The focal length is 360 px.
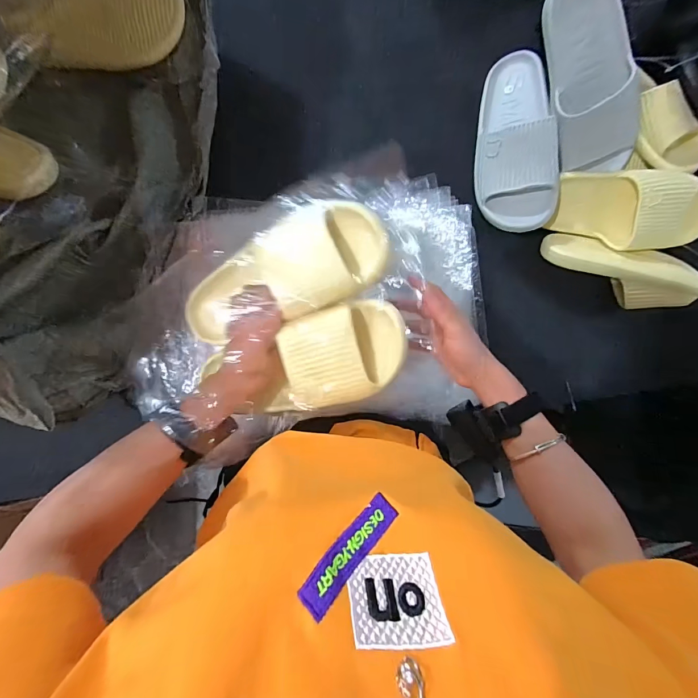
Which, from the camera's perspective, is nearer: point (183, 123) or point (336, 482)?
point (336, 482)

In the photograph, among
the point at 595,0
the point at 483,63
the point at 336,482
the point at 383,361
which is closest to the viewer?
the point at 336,482

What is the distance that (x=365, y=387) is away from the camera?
14.58 inches

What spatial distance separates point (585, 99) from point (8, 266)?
0.753 meters

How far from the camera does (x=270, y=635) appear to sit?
0.142m

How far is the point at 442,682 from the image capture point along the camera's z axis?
13.7 centimetres

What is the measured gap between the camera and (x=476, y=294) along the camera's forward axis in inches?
19.91

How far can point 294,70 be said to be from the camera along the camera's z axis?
52.8cm

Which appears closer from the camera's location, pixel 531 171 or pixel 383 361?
pixel 383 361

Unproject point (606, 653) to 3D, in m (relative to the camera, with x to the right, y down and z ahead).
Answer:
(0.106, 0.125, 0.147)

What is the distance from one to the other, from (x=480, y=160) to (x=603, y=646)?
1.935 feet

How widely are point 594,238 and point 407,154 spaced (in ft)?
1.061

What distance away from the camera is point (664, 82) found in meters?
0.505

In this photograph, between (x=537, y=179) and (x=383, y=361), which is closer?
(x=383, y=361)

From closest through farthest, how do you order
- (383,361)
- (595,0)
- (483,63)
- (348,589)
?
(348,589) < (383,361) < (595,0) < (483,63)

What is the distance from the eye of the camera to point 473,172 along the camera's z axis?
569mm

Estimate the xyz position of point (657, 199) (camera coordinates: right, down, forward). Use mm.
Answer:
(437, -211, 505)

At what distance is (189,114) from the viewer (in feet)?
1.611

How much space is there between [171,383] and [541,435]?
1.435 feet

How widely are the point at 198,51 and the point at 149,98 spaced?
0.091m

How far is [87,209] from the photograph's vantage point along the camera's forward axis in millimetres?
454

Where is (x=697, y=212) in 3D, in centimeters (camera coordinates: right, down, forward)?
(50.5, -19.7, 51.6)

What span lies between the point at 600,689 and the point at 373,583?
0.092m
